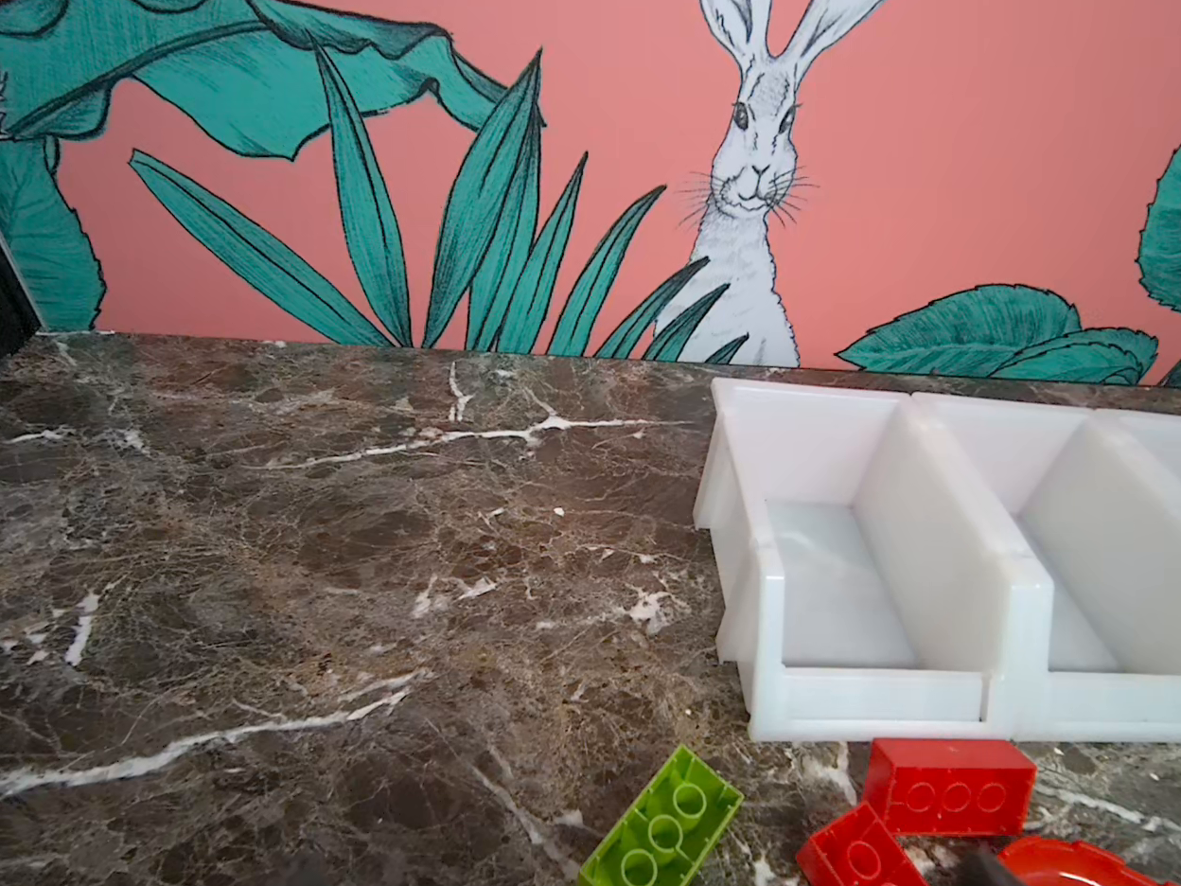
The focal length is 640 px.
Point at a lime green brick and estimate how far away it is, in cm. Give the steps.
Position in the image: (661, 853)
Opposite edges: (619, 819), (694, 875)
Span in pixels = √((694 − 619)² + (875 − 819)²) = 94 px
Physical span ≈ 3.3 cm
Distance = focal length × physical span ÷ span in pixels = 640 × 3.3 ÷ 94 = 22.5 cm
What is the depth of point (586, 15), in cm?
40.7
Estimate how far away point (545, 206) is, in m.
0.47
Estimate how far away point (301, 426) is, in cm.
40.9
